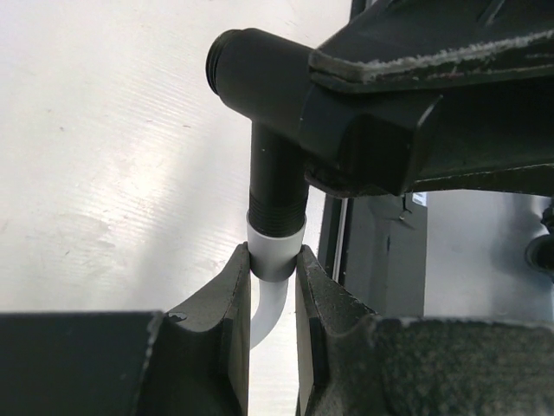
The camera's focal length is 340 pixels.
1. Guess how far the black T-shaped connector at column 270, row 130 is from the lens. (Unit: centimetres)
9.7
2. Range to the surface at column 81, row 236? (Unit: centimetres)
26.2
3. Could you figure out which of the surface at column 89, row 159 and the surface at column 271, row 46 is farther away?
surface at column 89, row 159
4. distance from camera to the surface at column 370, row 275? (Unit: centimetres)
39.9
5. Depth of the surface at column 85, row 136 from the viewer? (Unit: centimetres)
27.8
